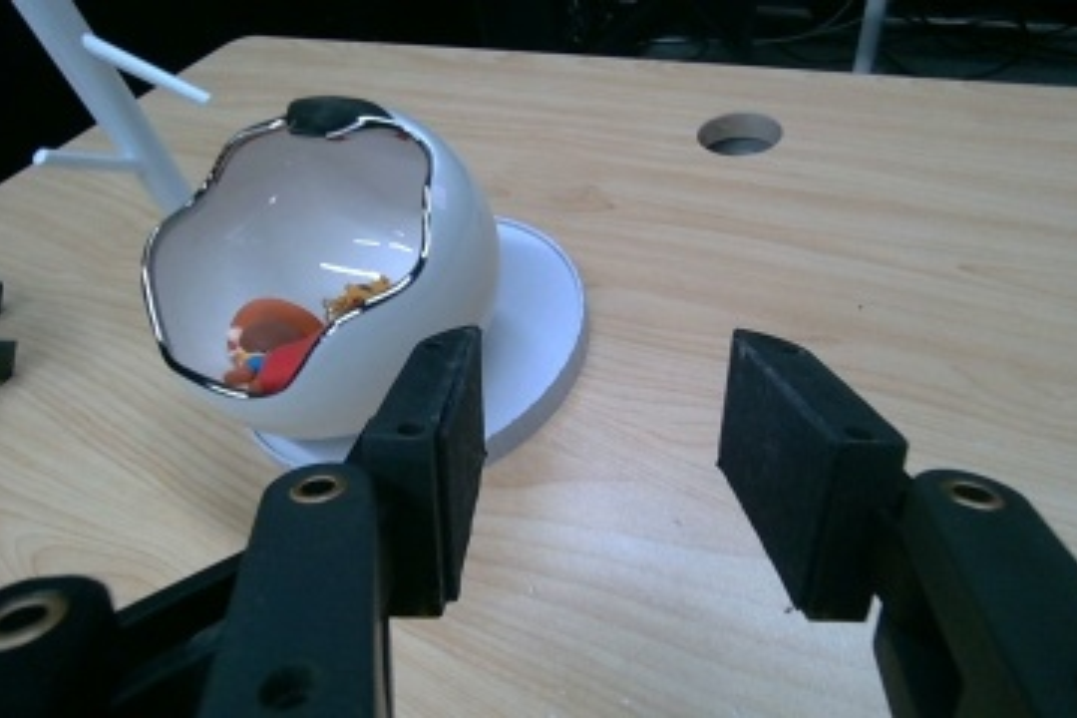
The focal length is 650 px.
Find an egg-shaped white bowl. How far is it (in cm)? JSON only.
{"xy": [339, 201], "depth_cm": 29.3}
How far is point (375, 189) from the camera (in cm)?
28.8
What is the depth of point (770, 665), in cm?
19.8
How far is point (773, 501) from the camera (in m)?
0.087
